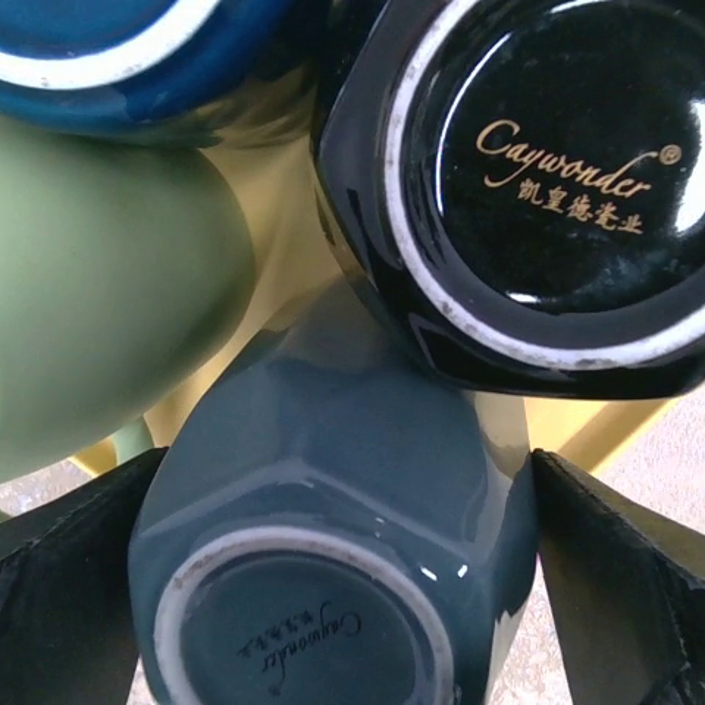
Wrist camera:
Q1. Turn this picture upside down. Is the glossy black ceramic mug located at (602, 160) then on the right or left of the green mug located at (6, 278)?
[A] left
[B] right
A1. [A]

Q2. After spinning the image half a turn, is the glossy black ceramic mug located at (602, 160) on the right-hand side?
[A] yes
[B] no
A2. [B]

Q3. Suppose the green mug located at (6, 278) were placed in the glossy black ceramic mug located at (602, 160)'s spot. Would it appear larger in the camera image than it does now?
[A] no
[B] yes
A3. [B]

Q4. To move the view from the green mug located at (6, 278) over to the dark blue mug located at (182, 72), should the camera pan left or right?
[A] right
[B] left
A4. [A]

